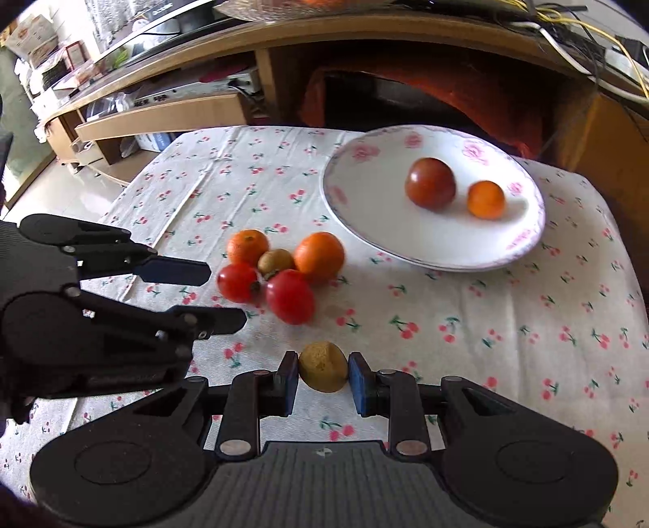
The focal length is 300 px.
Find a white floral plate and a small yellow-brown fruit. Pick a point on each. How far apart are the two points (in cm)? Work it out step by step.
White floral plate: at (365, 195), depth ≈ 24.4 cm
Small yellow-brown fruit: at (323, 367), depth ≈ 13.5 cm
Difference in the image plane ≈ 11.9 cm
Depth difference = 24.4 - 13.5 = 10.9 cm
Distance = sqrt(difference in the image plane^2 + depth difference^2) = sqrt(11.9^2 + 10.9^2) = 16.1 cm
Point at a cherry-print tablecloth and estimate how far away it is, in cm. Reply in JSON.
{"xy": [507, 325], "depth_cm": 17.0}
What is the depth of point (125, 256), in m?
0.154
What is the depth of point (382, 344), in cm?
17.8
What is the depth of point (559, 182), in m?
0.235
